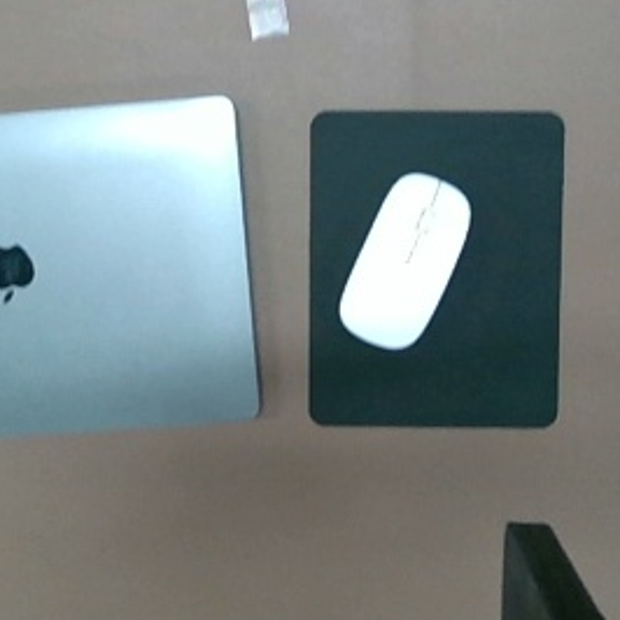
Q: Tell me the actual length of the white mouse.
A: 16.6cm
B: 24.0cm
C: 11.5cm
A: C
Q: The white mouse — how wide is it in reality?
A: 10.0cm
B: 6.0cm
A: B
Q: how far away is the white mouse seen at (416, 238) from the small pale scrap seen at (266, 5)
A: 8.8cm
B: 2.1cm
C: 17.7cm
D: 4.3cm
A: C
